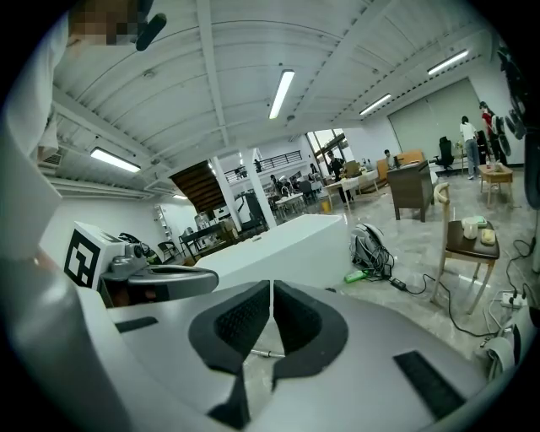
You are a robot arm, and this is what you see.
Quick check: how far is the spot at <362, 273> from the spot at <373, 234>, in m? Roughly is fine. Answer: ~0.36 m
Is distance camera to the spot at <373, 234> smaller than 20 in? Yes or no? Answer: no
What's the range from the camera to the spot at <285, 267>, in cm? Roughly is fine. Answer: ~89 cm
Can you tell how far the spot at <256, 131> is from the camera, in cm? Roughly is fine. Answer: ~312 cm
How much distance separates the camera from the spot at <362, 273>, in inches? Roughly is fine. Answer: ~37 in
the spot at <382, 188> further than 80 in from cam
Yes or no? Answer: yes
